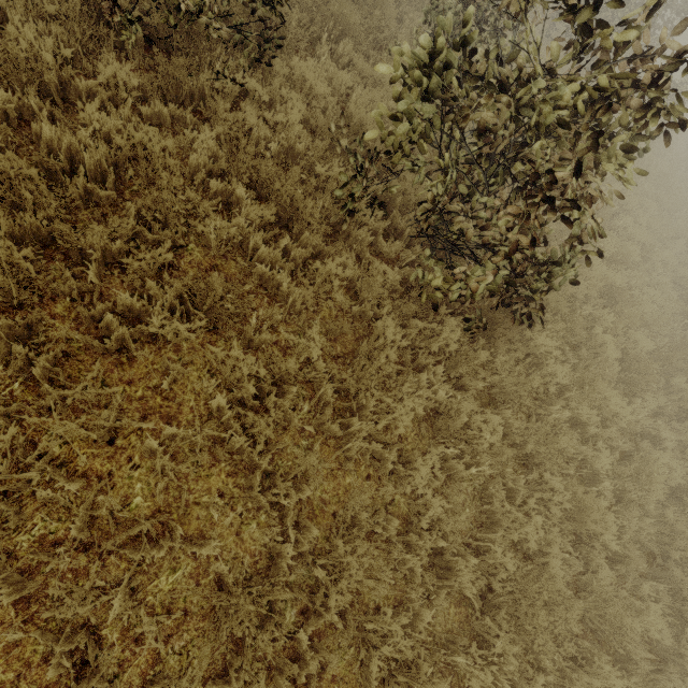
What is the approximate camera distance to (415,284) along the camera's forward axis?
4887 millimetres

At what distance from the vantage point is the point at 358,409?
3.82 meters

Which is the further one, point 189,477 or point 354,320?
point 354,320

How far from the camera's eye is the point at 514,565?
3.70 metres

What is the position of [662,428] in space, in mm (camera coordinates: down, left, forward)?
(1591, -6008, 6484)

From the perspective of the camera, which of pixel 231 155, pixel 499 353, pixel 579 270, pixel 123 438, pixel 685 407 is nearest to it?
pixel 123 438

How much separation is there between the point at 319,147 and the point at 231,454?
153 inches

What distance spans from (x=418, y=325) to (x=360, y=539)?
245 cm

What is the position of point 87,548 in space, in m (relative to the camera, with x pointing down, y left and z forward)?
(1.48, 1.85, 2.48)

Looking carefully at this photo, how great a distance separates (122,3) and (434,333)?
17.7 ft

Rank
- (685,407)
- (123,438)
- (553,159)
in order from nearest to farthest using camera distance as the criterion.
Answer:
(123,438), (553,159), (685,407)

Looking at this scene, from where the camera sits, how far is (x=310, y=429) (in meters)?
3.26

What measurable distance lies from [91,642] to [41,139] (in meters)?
4.12

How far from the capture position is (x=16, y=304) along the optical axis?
9.19 ft

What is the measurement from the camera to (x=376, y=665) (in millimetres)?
2721

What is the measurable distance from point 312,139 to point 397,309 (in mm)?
2610

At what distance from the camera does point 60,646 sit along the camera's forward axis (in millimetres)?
2119

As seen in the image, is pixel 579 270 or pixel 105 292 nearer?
pixel 105 292

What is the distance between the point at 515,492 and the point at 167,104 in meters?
6.52

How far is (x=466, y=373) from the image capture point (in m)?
4.71

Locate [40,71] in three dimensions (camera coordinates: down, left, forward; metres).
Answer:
(-2.62, 2.92, 3.30)

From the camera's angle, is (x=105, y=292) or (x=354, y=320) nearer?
(x=105, y=292)

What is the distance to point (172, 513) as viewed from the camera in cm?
279
